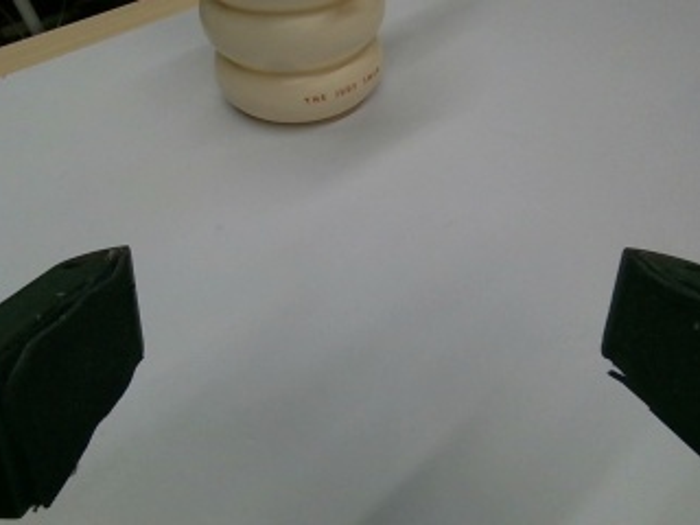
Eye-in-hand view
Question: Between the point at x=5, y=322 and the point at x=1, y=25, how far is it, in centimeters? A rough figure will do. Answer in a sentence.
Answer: The estimated distance from the point at x=5, y=322 to the point at x=1, y=25 is 206 centimeters.

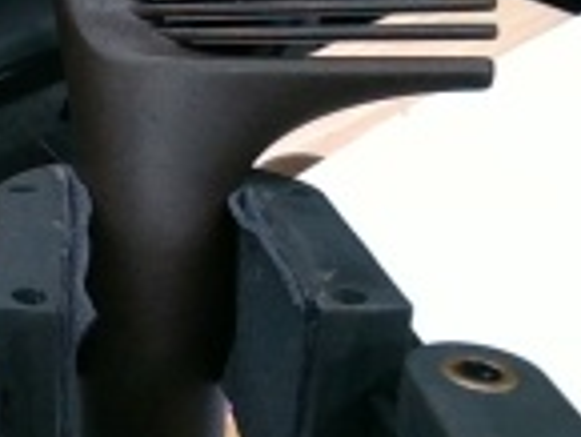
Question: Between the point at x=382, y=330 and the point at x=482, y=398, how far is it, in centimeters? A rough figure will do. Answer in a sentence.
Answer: The estimated distance from the point at x=382, y=330 to the point at x=482, y=398 is 1 centimeter.

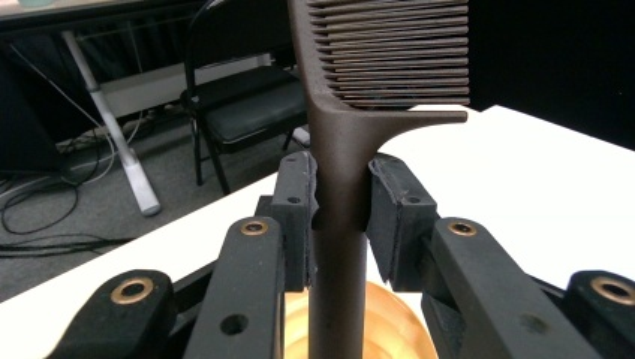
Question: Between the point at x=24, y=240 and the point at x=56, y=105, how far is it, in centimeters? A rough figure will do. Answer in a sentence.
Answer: The estimated distance from the point at x=24, y=240 to the point at x=56, y=105 is 61 centimeters.

